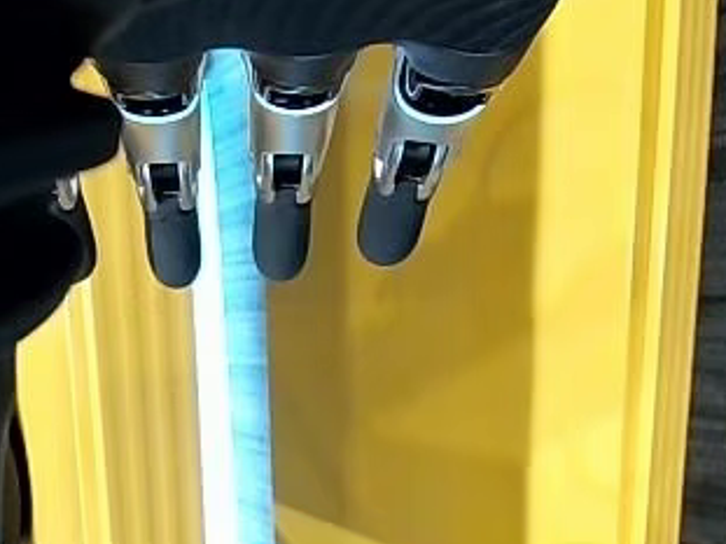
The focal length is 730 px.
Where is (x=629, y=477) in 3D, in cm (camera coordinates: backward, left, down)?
(-40.0, -13.7, 10.8)

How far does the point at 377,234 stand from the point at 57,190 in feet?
0.355

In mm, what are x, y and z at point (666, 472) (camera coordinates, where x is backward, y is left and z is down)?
(-403, -156, 106)

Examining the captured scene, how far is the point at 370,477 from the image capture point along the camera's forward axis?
55.2 centimetres

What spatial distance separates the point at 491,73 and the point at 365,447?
47.5cm

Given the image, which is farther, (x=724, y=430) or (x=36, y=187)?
(x=724, y=430)

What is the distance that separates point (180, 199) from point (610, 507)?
335 mm

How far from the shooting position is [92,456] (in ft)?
0.590

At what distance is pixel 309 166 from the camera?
0.157m

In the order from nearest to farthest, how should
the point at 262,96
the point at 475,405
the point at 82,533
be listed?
1. the point at 262,96
2. the point at 82,533
3. the point at 475,405

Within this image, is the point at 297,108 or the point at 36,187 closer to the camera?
the point at 36,187

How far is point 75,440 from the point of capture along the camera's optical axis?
17.9 centimetres

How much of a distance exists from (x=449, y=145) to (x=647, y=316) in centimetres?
28.2

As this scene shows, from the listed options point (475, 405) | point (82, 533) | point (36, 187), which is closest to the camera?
point (36, 187)

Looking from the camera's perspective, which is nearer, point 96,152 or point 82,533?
point 96,152

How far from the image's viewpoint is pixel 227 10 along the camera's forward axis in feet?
0.244

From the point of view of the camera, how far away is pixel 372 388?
54.7cm

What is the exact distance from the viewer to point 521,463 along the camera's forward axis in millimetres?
447

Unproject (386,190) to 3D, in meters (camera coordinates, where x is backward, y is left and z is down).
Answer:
(-0.160, -0.004, -0.016)

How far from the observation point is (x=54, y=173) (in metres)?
0.055

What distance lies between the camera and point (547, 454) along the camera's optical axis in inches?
17.05

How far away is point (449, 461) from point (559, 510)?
8.2cm

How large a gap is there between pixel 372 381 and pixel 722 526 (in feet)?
0.812
